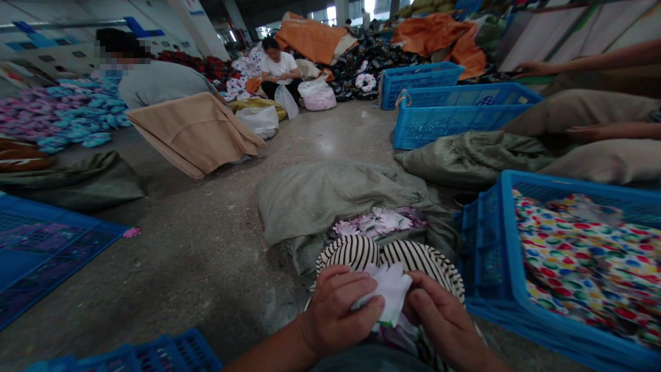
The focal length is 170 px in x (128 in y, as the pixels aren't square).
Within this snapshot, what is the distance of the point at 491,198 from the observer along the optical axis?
0.558m

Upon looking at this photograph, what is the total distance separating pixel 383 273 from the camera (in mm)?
215

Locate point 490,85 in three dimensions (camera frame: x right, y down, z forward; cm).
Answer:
(104.7, -87.3, 106.6)

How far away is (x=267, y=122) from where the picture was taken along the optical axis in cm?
145.9

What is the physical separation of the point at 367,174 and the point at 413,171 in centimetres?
40.3

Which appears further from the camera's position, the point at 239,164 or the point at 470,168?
the point at 239,164

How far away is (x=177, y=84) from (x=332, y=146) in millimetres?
1078

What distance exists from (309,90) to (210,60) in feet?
8.680

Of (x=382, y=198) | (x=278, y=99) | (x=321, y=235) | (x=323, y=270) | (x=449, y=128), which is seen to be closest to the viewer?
(x=323, y=270)

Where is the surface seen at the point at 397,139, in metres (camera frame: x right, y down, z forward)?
(0.506, -0.473, 1.248)

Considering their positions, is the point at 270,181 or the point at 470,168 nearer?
the point at 470,168

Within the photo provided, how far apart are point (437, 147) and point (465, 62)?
2.219 metres

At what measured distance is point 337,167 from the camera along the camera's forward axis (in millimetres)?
860

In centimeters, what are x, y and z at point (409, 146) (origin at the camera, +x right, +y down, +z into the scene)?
(60.9, -41.3, 128.2)

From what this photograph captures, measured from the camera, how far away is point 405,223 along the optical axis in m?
0.708

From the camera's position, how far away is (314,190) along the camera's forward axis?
0.736m

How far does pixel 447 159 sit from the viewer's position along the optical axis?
0.813 metres

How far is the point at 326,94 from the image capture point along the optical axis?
6.222ft

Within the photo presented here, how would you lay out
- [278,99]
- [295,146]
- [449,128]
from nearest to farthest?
1. [449,128]
2. [295,146]
3. [278,99]

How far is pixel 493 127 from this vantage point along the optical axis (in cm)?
95.1

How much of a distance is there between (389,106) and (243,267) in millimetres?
2237

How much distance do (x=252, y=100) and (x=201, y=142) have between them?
1.011m
